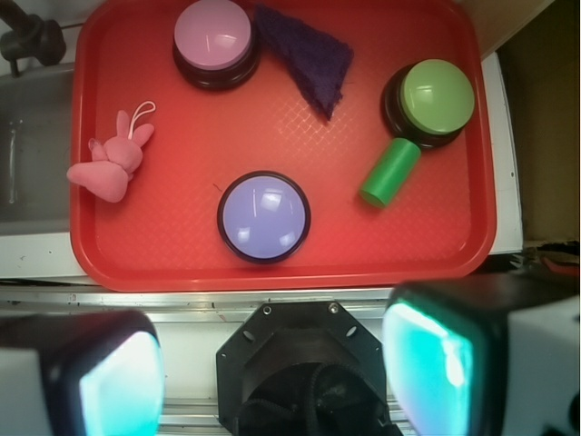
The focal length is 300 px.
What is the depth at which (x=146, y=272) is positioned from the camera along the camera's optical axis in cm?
31.7

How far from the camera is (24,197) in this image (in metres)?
0.331

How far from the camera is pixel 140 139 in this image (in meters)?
0.318

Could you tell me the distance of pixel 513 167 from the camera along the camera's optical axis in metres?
0.322

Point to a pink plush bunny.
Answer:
[111,163]

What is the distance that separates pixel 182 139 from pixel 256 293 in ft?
0.607

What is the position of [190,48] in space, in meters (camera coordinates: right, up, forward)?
(-0.088, 0.179, 0.299)

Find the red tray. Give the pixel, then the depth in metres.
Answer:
[182,263], 0.319 metres

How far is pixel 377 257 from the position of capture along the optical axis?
317 millimetres

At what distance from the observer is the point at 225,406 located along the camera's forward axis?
0.285 m

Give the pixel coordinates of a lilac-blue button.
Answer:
(263,215)

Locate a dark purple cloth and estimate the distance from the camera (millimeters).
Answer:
(309,54), 315 millimeters

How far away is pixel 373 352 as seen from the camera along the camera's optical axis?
0.944ft

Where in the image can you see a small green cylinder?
(391, 172)

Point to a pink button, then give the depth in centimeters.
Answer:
(214,41), 29.9 centimeters

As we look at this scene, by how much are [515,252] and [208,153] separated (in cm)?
35.9

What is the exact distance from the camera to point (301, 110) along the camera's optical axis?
32.8 centimetres

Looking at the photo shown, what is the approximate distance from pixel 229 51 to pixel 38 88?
245 mm

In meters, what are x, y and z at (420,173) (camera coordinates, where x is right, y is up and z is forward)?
(0.158, 0.053, 0.322)

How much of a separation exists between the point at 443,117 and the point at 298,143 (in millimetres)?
147
